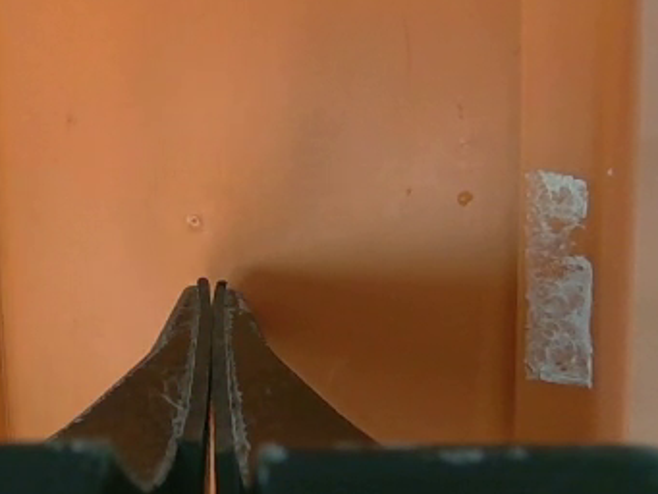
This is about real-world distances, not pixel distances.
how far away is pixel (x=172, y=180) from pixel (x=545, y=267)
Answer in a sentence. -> The distance of pixel (x=545, y=267) from pixel (x=172, y=180) is about 7.6 cm.
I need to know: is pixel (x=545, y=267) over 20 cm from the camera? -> No.
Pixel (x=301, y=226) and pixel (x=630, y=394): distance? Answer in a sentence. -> The direct distance between pixel (x=301, y=226) and pixel (x=630, y=394) works out to 5.9 cm.
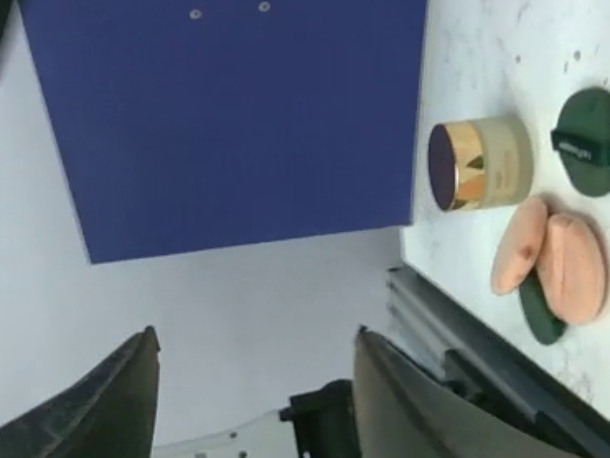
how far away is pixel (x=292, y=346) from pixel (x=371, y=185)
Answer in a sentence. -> The distance of pixel (x=371, y=185) from pixel (x=292, y=346) is about 25.2 cm.
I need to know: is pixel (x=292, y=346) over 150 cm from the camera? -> No.
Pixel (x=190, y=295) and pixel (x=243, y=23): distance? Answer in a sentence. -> The direct distance between pixel (x=190, y=295) and pixel (x=243, y=23) works out to 34.1 cm.
